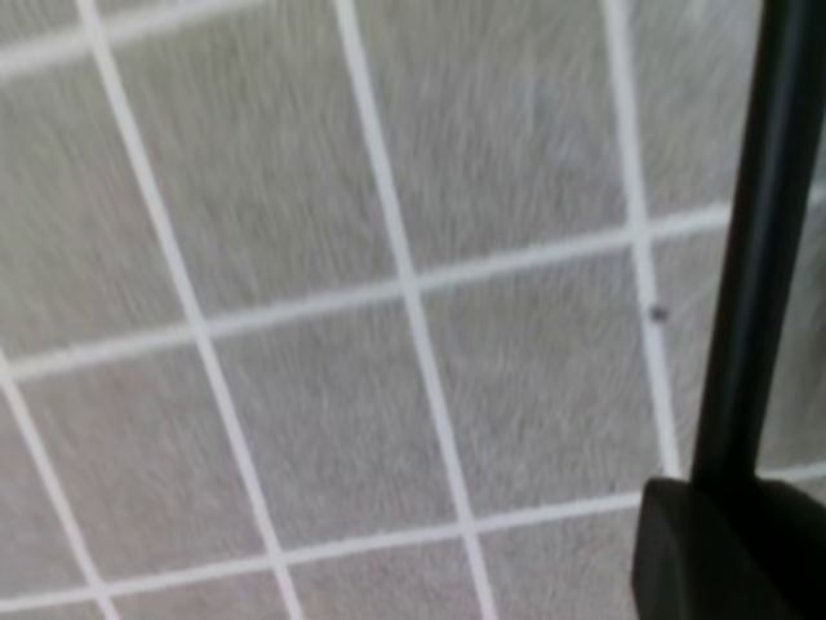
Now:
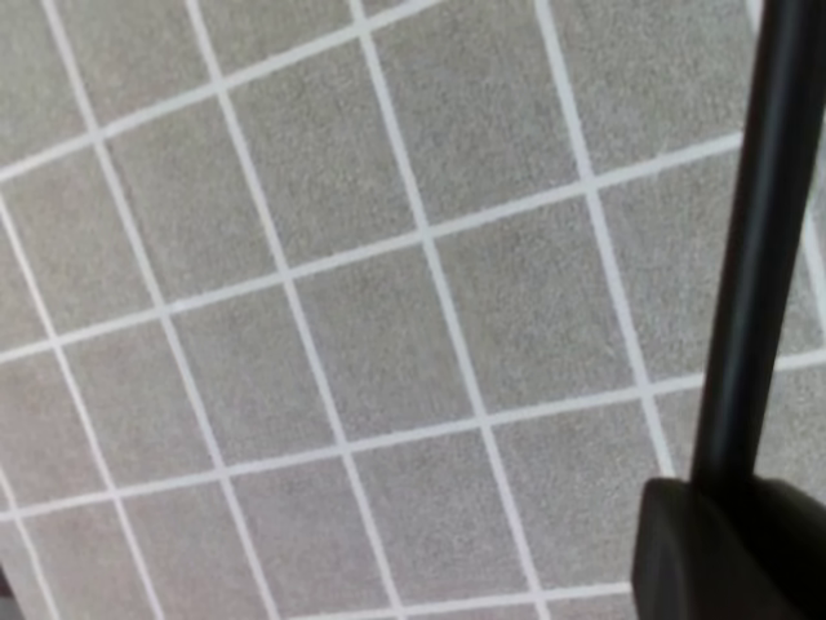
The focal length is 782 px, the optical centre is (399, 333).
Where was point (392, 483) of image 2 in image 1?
[76, 419]
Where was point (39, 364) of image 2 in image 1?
out of view
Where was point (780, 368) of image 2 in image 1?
[574, 254]
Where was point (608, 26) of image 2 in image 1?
out of view
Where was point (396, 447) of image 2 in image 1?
[79, 369]
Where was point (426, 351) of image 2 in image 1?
[114, 232]
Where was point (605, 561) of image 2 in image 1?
[361, 506]
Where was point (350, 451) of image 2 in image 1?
[11, 376]
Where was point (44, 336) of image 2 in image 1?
out of view
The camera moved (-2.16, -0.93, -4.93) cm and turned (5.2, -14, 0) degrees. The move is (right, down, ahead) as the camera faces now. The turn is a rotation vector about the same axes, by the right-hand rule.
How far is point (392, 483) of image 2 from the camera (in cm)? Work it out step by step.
Match in image 1: (76, 419)
Lens distortion: small
Without the rotation = (76, 419) rotated by (-5.2, 14, 0) degrees = (280, 484)
Disparity in x = 280 − 392 = -112 px
Pixels from centre = 280 − 399 = -119 px
Depth = (focal length × move right − pixels from centre × move ahead) / disparity = (782 × (-2.16) − (-119) × (-4.93)) / (-112) = (-1689.12 − 586.67) / (-112) = -2275.79 / (-112) = 20.3 cm
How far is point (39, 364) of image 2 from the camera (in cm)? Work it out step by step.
Match in image 1: out of view, so can't triangulate
Estimated depth ≈ 23.3 cm
